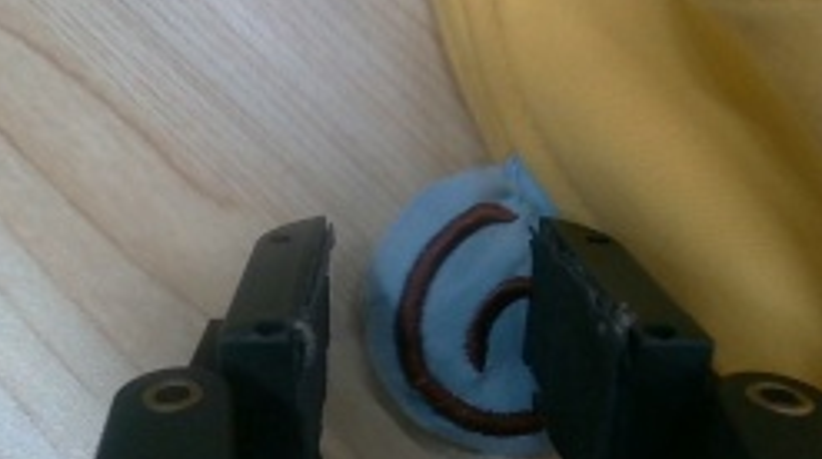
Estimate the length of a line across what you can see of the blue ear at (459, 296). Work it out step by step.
True size ≈ 4.5 cm
Edge pixels: (455, 443), (463, 170)
Size in pixels = √((463 − 455)² + (443 − 170)²) = 273 px
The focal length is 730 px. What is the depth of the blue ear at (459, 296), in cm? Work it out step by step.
Distance = focal length × true size / size in pixels = 730 × 4.5 / 273 = 12.0 cm
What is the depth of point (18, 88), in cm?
11.7
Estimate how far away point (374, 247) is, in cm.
12.1
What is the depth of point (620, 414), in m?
0.072
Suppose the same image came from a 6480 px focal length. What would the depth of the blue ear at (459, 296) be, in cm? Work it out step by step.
Distance = focal length × true size / size in pixels = 6480 × 4.5 / 273 = 106.8 cm
